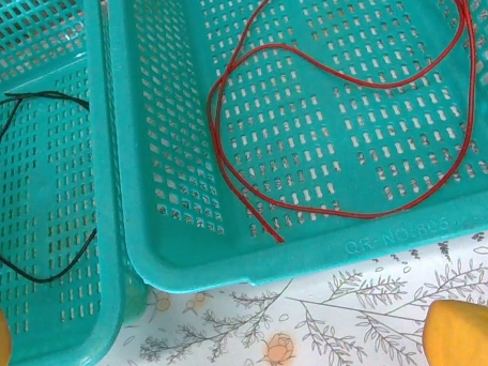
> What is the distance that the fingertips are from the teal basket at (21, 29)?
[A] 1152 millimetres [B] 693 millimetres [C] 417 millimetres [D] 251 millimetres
C
